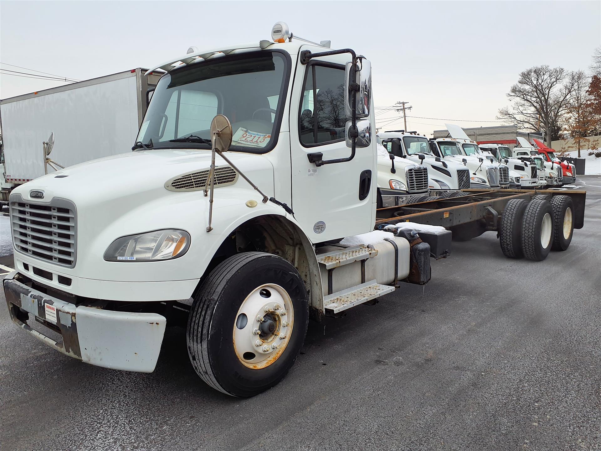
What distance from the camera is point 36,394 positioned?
3.43m

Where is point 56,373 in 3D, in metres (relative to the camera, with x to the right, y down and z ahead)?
(-1.90, 1.15, 3.79)

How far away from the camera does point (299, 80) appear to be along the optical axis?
3814 millimetres

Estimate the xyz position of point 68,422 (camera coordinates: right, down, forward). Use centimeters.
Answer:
(-147, 124, 306)

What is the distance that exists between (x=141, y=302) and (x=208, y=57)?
2.11m

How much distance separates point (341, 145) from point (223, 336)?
1.95 meters

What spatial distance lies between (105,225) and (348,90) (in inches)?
76.3

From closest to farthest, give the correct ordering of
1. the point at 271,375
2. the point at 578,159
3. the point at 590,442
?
the point at 590,442, the point at 271,375, the point at 578,159

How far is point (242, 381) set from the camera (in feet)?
10.5

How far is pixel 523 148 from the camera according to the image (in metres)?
28.2

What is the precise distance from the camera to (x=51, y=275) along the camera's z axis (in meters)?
3.13

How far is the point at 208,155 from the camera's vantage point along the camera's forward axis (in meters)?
3.55

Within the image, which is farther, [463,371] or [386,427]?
[463,371]

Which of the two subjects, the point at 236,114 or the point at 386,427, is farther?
the point at 236,114

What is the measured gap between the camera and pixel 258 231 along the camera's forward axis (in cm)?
390

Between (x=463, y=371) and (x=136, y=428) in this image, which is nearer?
(x=136, y=428)

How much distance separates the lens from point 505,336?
455 cm

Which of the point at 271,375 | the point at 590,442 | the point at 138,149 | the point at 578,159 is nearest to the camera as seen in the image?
the point at 590,442

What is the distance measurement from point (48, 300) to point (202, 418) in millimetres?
1216

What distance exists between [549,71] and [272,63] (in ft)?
239

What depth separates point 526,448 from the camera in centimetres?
275

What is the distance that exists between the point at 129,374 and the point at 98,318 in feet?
3.86

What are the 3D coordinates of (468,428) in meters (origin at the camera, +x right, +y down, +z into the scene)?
(1.02, 1.24, 2.96)
